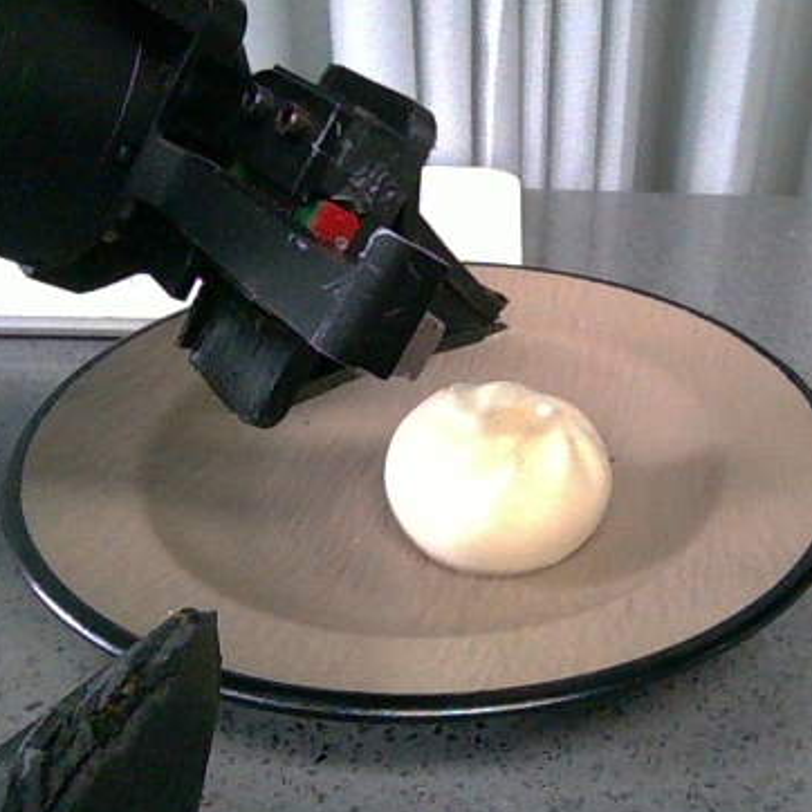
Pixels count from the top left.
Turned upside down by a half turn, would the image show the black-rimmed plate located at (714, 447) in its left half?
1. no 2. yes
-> 2
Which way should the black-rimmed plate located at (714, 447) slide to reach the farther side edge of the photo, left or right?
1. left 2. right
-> 1
